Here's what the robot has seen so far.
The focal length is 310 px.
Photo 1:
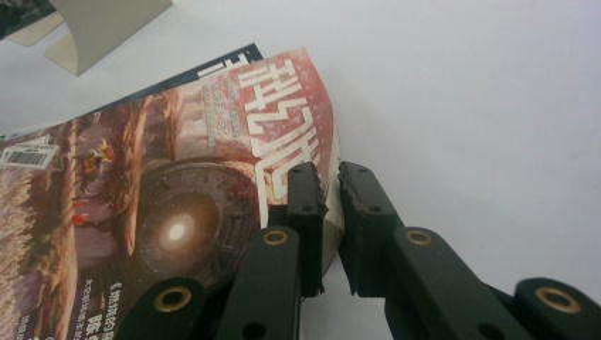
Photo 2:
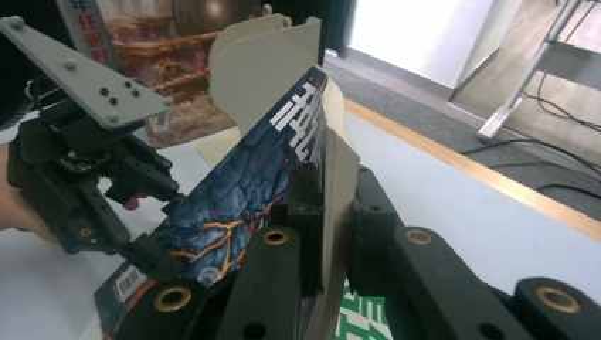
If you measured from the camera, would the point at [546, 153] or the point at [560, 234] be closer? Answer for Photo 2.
point at [560, 234]
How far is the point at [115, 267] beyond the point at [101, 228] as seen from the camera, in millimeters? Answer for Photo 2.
100
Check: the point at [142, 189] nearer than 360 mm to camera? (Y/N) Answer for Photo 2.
Y
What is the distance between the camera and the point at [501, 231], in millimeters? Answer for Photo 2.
353
